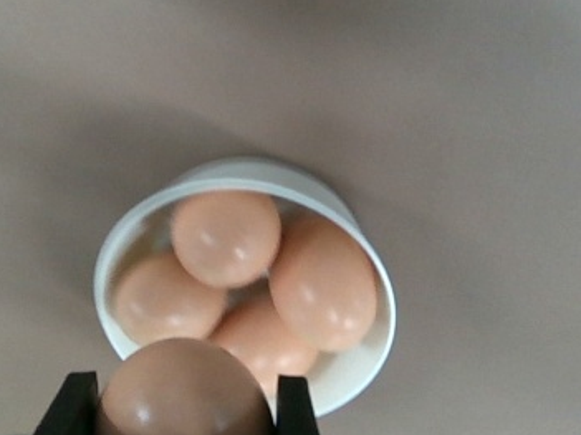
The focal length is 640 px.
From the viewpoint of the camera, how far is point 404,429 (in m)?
0.342

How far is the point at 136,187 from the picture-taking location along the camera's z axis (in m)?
0.280

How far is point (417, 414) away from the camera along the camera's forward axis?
0.336 metres

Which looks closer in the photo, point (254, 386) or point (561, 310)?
point (254, 386)

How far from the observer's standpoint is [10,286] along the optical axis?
31.4 cm

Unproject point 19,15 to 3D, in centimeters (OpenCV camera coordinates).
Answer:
(-10.9, -8.1, 24.4)

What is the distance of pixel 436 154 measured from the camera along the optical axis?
0.263 metres

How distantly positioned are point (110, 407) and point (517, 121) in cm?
18.7

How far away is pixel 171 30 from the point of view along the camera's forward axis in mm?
243

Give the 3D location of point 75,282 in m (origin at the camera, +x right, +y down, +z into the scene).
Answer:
(-0.106, 0.032, 0.309)

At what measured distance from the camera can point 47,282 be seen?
31.1cm

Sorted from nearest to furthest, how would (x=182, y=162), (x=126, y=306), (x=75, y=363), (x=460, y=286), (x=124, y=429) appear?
(x=124, y=429)
(x=126, y=306)
(x=182, y=162)
(x=460, y=286)
(x=75, y=363)

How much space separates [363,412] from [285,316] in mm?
112

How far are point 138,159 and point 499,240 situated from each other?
0.158m

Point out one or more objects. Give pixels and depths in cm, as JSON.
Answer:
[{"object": "white bowl", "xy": [374, 349], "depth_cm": 26.2}]

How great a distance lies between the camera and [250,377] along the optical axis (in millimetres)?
154

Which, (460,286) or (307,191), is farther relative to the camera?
(460,286)
